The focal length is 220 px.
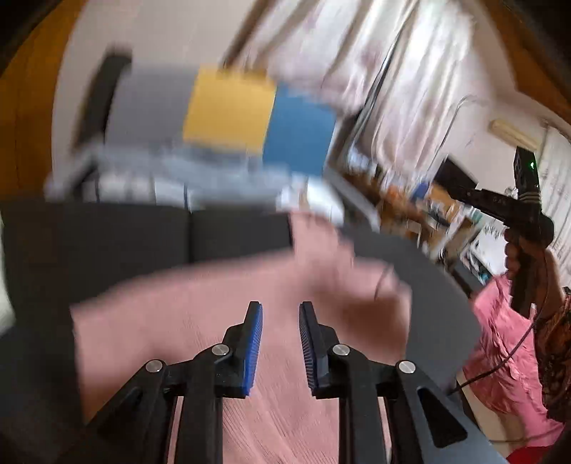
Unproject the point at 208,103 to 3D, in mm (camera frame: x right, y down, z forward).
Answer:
(-309, -628, 758)

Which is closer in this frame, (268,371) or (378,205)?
(268,371)

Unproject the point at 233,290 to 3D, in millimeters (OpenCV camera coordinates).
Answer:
(-75, 65, 339)

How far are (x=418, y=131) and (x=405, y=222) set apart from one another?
788 millimetres

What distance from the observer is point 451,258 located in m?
2.244

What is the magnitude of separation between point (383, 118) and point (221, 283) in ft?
4.616

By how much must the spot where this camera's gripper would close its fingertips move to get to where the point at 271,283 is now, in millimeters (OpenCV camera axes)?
(-15, 24, 247)

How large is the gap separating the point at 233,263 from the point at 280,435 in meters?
0.289

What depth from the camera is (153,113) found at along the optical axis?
0.684 m

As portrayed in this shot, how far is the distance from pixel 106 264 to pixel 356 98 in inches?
55.13

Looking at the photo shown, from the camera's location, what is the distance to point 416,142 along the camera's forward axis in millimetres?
1378

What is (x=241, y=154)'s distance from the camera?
0.816 m

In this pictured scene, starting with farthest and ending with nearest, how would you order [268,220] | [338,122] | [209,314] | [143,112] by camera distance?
[338,122], [143,112], [268,220], [209,314]

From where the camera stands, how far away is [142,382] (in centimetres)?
5.5

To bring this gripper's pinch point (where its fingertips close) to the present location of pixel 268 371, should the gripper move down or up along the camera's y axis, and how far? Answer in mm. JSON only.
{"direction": "down", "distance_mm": 123}

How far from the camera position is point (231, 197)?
741mm

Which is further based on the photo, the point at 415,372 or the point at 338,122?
the point at 338,122

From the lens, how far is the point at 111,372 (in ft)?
0.561

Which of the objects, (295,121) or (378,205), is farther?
(378,205)

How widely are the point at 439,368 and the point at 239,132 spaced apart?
3.554 ft

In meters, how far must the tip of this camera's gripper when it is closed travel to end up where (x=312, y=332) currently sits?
0.041

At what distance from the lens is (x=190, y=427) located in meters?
0.042

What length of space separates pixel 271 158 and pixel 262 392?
38.29 inches

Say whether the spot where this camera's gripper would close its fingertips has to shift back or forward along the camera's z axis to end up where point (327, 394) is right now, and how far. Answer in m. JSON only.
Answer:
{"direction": "back", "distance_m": 0.063}

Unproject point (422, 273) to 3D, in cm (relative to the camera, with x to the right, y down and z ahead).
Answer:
(48.2, 8.2, 63.7)

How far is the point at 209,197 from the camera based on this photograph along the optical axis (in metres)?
0.709

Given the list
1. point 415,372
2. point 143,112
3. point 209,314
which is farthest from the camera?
point 143,112
